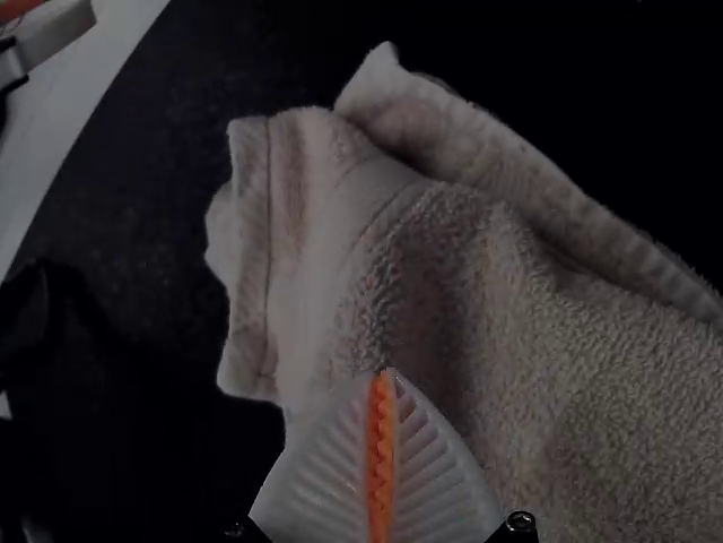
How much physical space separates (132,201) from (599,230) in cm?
27.4

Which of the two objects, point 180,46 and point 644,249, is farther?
point 180,46

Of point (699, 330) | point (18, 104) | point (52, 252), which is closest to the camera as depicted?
point (699, 330)

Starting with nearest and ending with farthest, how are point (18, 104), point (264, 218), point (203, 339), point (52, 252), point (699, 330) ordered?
point (699, 330) < point (264, 218) < point (203, 339) < point (52, 252) < point (18, 104)

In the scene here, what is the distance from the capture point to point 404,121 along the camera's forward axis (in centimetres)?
19.6

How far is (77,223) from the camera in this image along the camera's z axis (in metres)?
0.383

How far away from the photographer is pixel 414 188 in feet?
0.557

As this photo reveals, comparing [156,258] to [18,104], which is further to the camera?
[18,104]

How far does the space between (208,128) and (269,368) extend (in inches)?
6.51

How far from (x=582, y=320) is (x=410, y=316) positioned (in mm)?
43

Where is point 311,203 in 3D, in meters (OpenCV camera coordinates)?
(-0.018, -0.025, 0.195)

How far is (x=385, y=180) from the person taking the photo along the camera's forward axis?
0.572ft

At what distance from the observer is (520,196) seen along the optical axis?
0.590 ft

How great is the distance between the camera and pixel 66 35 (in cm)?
19.3

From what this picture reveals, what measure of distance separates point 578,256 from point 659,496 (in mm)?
78

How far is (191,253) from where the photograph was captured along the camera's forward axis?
298 mm

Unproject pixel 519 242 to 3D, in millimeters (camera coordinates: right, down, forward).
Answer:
(39, -10, 159)

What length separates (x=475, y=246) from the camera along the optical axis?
0.538 feet

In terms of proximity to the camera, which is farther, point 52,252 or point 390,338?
point 52,252

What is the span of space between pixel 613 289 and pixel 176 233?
0.756 ft

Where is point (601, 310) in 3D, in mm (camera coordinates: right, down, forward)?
(55, 6, 139)

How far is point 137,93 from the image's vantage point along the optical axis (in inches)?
15.00

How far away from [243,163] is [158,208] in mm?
147
